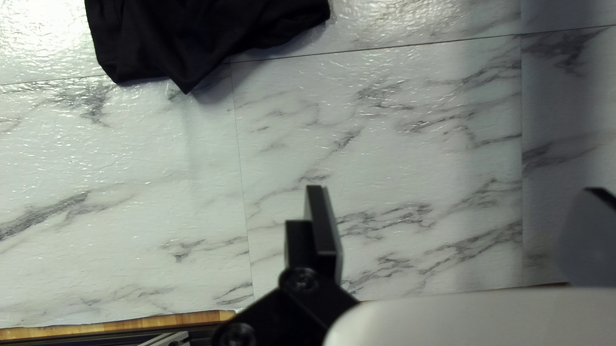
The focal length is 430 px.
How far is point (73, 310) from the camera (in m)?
0.49
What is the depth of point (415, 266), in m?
0.49
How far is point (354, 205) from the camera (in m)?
0.48
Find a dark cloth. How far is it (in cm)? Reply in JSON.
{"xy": [174, 19], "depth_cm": 43.4}
